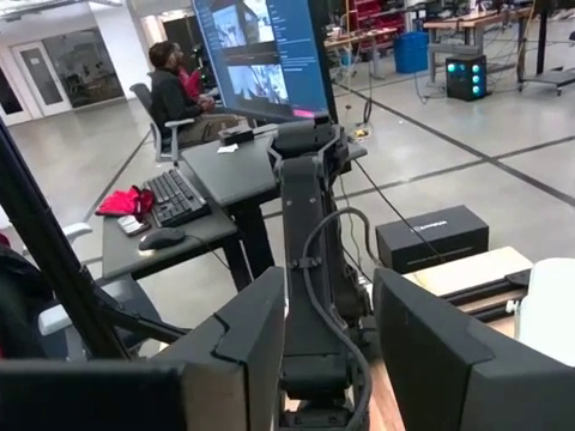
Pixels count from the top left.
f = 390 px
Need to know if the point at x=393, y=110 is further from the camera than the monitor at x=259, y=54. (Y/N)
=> Y
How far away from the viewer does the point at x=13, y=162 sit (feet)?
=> 1.4 feet
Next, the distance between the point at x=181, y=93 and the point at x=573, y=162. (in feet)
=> 9.8 feet
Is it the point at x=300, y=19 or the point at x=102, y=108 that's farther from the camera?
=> The point at x=102, y=108
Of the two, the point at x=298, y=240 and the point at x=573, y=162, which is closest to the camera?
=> The point at x=298, y=240
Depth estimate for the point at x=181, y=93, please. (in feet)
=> 9.9 feet
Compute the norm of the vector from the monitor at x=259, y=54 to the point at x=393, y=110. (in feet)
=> 13.6 feet
